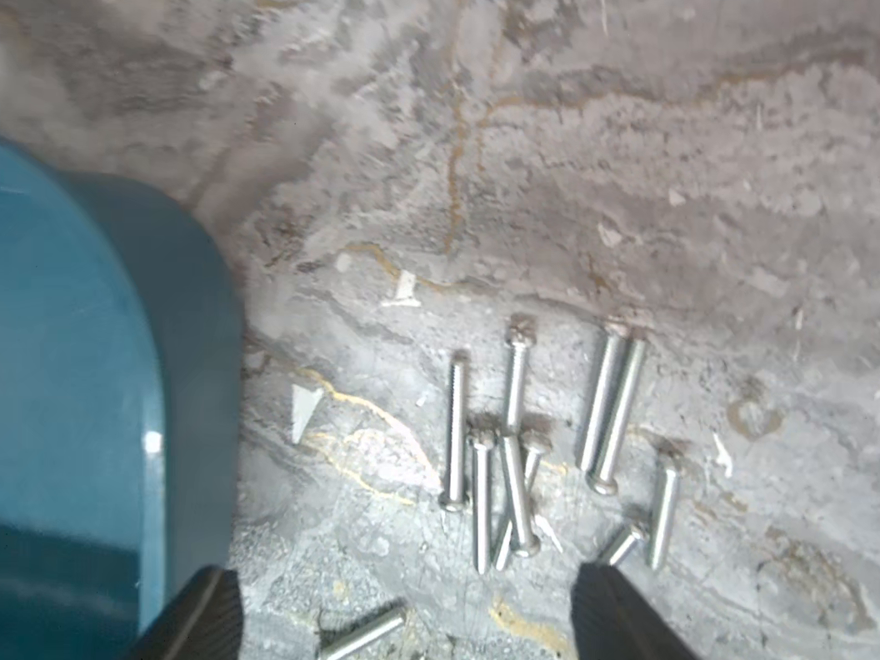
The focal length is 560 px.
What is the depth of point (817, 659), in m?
0.168
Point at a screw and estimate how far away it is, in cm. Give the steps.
Position in the image: (602, 478)
Opposite edges: (599, 493), (633, 338)
Size in the image = √((633 - 599)² + (493 - 338)²) = 159 px
Actual size ≈ 4.3 cm
Depth = focal length × actual size / size in the image = 560 × 4.3 / 159 = 15.1 cm
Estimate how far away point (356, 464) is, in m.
0.178
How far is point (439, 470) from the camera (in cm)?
17.5
